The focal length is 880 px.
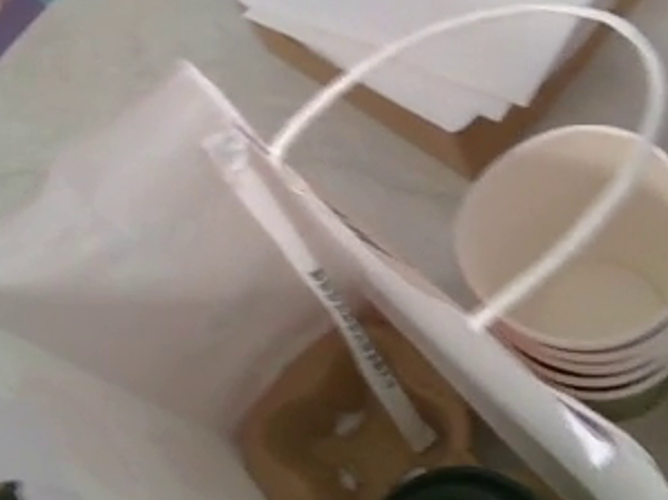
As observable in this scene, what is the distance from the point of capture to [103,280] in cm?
33.4

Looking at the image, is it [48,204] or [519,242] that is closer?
[48,204]

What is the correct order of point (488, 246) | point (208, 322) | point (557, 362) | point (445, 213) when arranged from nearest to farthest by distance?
point (557, 362), point (488, 246), point (208, 322), point (445, 213)

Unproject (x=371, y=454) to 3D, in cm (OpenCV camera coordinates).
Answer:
(2.1, 11.0, 48.2)

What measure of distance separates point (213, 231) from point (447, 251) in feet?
0.67

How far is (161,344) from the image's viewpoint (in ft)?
1.26

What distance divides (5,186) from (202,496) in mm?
373

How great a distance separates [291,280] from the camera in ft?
1.37

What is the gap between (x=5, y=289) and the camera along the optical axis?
30.6cm

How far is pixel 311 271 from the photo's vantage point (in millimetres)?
373

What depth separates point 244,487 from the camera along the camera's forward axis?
1.458 feet

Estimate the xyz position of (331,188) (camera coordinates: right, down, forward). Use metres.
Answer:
(-0.001, -0.040, 0.567)

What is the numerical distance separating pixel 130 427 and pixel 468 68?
0.27m

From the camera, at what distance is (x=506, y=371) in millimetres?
242

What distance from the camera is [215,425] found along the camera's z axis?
46.2 centimetres

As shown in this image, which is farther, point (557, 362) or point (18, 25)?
point (18, 25)

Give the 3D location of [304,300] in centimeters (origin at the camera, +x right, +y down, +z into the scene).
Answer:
(-1.4, 2.5, 44.0)

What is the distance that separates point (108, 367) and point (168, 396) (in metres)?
0.05

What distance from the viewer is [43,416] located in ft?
1.02

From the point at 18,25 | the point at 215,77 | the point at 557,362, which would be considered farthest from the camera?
the point at 18,25

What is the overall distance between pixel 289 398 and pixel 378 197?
0.15 metres

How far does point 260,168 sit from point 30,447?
0.13 m

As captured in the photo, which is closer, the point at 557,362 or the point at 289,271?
the point at 557,362
